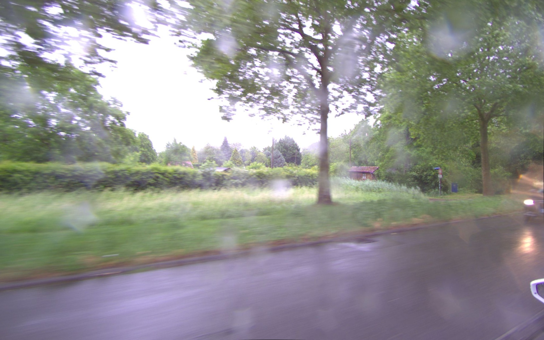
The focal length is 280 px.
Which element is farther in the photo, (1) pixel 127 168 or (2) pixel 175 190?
(2) pixel 175 190

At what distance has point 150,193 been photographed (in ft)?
62.4

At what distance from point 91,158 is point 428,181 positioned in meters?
34.6

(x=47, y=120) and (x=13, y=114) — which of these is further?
(x=13, y=114)

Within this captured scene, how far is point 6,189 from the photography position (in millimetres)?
16357

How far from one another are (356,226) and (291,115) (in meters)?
12.6

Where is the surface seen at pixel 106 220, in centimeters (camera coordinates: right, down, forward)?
(-747, 205, 1241)

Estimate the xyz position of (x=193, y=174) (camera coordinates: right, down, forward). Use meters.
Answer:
(-6.65, 0.18, 23.02)

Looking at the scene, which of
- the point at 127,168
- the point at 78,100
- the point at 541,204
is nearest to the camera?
the point at 541,204

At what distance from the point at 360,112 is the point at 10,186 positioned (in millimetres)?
20970

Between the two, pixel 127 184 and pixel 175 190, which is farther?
pixel 175 190

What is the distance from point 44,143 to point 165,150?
24909 mm

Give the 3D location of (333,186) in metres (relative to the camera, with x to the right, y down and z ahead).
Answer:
(6.11, 1.40, 28.62)

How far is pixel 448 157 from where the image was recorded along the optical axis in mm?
37143

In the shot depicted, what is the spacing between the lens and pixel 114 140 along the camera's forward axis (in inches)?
901

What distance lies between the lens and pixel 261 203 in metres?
18.5

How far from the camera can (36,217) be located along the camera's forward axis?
11.9 metres

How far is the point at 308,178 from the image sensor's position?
103 ft

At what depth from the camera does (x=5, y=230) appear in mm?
10658

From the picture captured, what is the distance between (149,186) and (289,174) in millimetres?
14475

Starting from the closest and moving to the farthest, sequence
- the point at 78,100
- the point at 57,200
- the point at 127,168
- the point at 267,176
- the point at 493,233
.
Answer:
the point at 493,233 → the point at 57,200 → the point at 127,168 → the point at 78,100 → the point at 267,176

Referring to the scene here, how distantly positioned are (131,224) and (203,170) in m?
11.6

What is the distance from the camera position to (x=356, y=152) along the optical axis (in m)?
78.8
